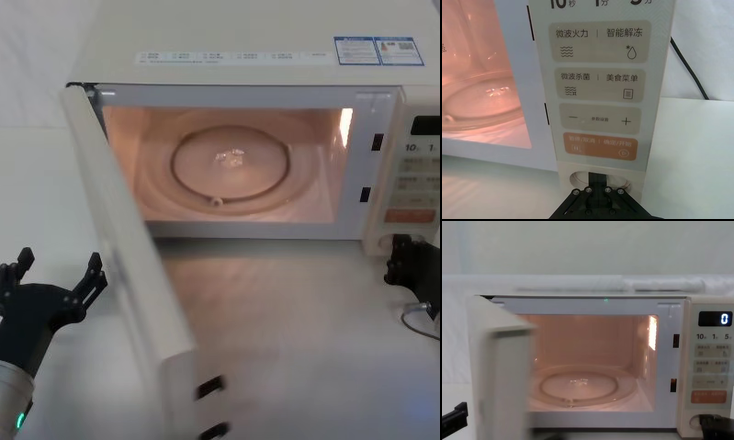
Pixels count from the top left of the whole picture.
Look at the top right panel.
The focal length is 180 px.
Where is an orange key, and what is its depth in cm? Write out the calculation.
Position in the image: (599, 147)
Edge pixels: (564, 143), (636, 150)
Apparent size = √((636 - 564)² + (150 - 143)²) = 72 px
Physical size ≈ 5.9 cm
Distance from the camera = focal length × physical size / apparent size = 180 × 5.9 / 72 = 14.8 cm
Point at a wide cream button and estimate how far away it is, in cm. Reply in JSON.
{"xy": [624, 182], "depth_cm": 16.0}
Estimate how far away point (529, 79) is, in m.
0.127
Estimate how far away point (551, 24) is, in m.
0.104
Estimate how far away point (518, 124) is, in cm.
24.3
